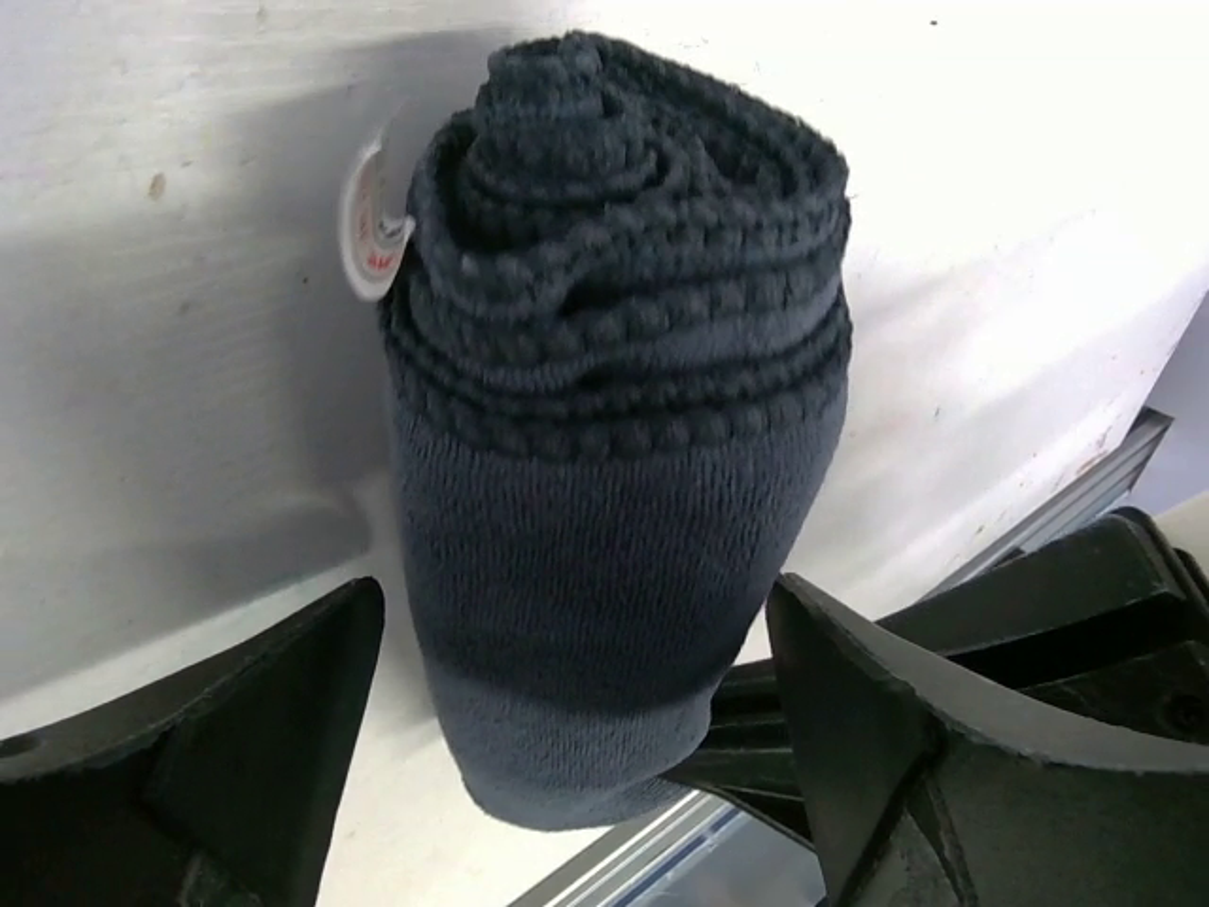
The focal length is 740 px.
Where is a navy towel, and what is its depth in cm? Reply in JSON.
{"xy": [618, 331], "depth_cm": 9.0}
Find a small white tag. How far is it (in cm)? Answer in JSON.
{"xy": [374, 237], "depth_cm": 11.8}
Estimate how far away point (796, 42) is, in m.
0.15
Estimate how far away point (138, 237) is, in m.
0.10
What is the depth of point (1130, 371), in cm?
45.5
